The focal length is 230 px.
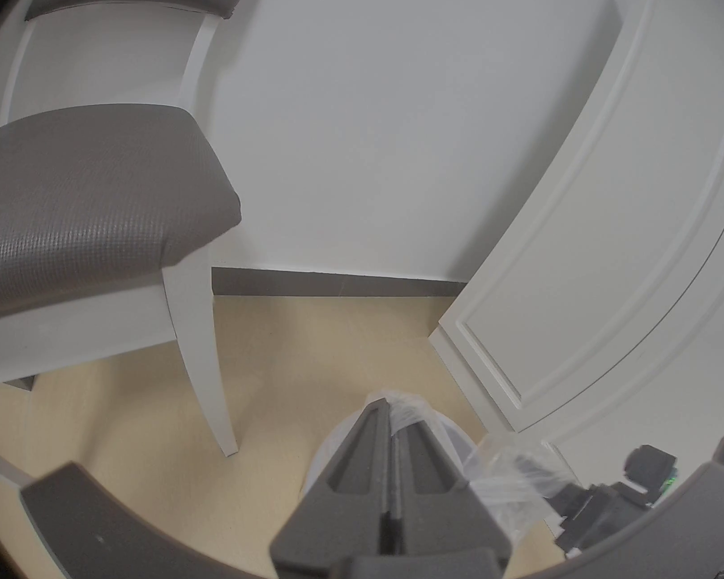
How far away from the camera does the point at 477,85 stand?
404 mm

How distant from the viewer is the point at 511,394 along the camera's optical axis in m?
0.482

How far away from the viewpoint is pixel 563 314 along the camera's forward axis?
38.6 centimetres

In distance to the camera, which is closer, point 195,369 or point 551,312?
point 195,369

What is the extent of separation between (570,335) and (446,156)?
53.4cm

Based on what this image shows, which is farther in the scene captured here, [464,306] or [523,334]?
[464,306]

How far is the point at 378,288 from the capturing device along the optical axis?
32.03 inches

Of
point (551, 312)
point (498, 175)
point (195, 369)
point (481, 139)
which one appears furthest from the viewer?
point (498, 175)

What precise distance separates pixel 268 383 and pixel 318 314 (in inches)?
10.20

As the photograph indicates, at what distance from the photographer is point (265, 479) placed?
318 millimetres

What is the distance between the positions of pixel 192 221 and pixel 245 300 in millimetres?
587

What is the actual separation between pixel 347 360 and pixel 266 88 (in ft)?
2.023

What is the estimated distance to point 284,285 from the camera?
2.138 ft

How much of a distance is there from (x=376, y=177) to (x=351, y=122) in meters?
0.147

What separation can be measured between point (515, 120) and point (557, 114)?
0.769 ft

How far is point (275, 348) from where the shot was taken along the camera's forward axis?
0.537 metres

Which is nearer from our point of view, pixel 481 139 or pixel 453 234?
pixel 481 139

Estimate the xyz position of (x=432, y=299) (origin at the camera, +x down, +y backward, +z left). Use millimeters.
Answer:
(46, -981, -308)

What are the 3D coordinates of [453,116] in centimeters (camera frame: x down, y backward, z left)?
(-42.8, -45.6, -21.5)

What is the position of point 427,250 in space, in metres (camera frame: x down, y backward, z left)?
(-0.135, -0.779, -0.226)

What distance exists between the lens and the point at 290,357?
0.535 metres

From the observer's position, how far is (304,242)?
585mm

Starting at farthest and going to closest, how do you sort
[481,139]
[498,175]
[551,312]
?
[498,175] > [481,139] > [551,312]
